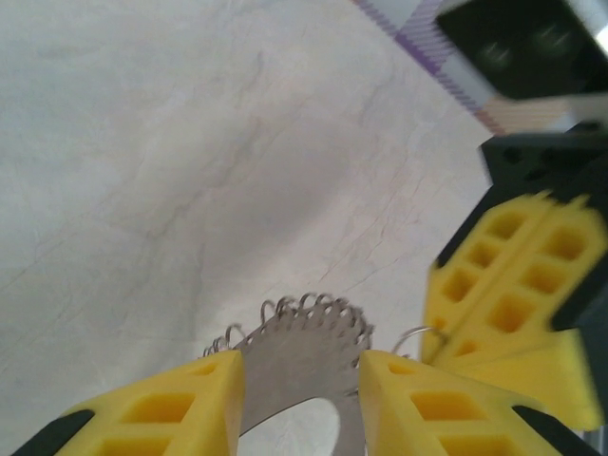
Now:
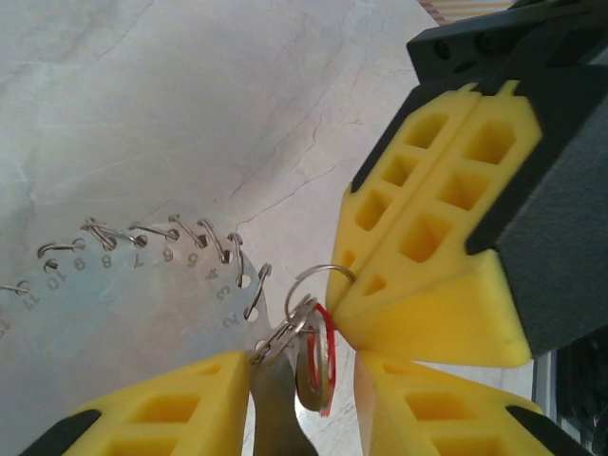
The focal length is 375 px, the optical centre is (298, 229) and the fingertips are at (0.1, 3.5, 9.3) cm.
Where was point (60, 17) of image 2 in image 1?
[218, 157]
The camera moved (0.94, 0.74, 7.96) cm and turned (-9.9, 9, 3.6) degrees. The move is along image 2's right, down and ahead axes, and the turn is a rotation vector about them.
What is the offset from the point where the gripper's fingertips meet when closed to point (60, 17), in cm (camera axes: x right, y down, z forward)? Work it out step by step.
In image 1: (218, 157)
Lens distortion: small
Corrected for the turn = (218, 157) rotated by (9.9, -9, -3.6) degrees = (141, 89)
Parallax in x = 141 − 60 = 81 px
Pixels from centre = 141 − 298 = -157 px
Depth = (focal length × move right − pixels from centre × move ahead) / parallax = (375 × 0.94 − (-157) × 7.96) / 81 = (352.5 − (-1249.72)) / 81 = 1602.22 / 81 = 19.8 cm
Right of the camera ≈ -12.8 cm
Down from the camera ≈ -11.4 cm
From the fingertips = (right, down, depth) − fingertips = (-12.8, -11.4, 19.8) − (0.1, 3.5, 9.3) = (-12.9, -14.9, 10.5) cm
Would closing now pinch that exact spot? no
